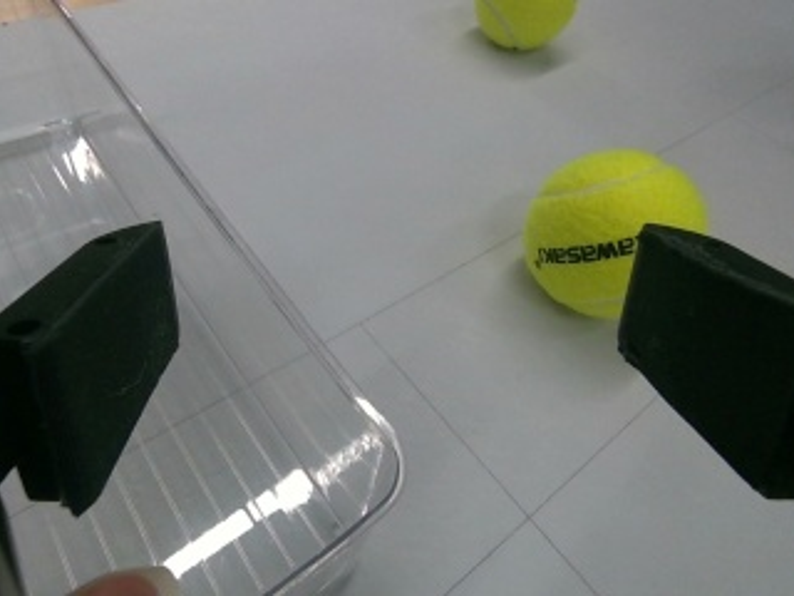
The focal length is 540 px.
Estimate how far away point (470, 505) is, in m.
0.173
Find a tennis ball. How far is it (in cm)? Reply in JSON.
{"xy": [619, 189], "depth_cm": 18.9}
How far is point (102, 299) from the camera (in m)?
0.076
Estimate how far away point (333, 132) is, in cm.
28.6
